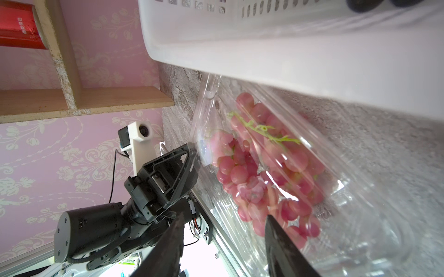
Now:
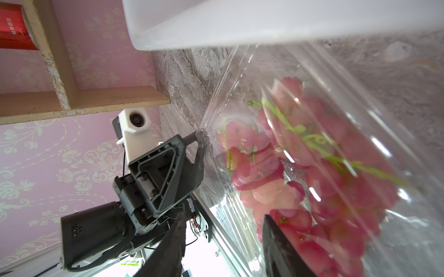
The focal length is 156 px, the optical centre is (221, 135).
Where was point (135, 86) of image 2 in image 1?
[138, 86]
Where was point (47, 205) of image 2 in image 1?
[46, 202]
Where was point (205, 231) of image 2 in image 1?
[206, 233]
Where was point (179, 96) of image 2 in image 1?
[184, 99]
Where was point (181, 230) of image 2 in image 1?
on the gripper
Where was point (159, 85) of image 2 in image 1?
[163, 86]
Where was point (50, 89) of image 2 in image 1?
[54, 87]
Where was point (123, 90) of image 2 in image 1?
[127, 90]
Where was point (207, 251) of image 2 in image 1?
[207, 253]
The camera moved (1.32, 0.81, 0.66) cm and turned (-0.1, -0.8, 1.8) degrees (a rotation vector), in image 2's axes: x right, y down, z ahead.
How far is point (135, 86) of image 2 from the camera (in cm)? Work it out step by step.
In image 1: (138, 86)
Lens distortion: small
Corrected for the turn = (138, 86) rotated by (0.1, 0.8, -1.8) degrees = (139, 89)
Disparity in x = 139 - 135 = 4 px, too small to triangulate
Depth ≈ 53.8 cm
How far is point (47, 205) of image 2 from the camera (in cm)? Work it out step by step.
In image 1: (46, 202)
Lens distortion: small, but non-square pixels can throw off triangulation
Depth ≈ 51.3 cm
